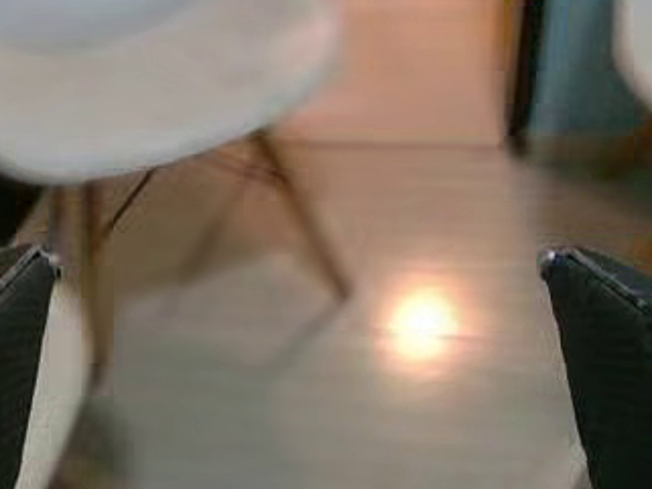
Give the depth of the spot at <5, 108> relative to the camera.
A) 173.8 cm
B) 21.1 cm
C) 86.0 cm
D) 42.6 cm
C
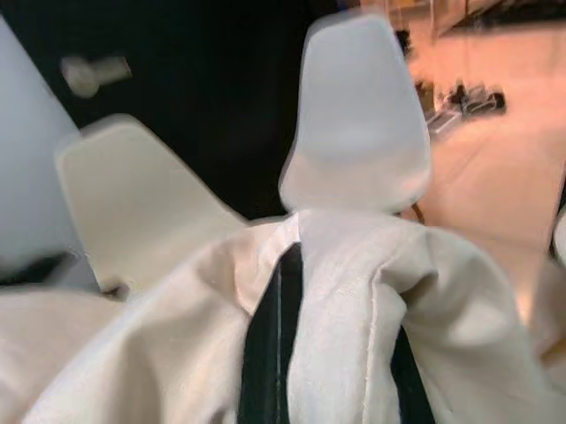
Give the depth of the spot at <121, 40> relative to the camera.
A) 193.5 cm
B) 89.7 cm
B
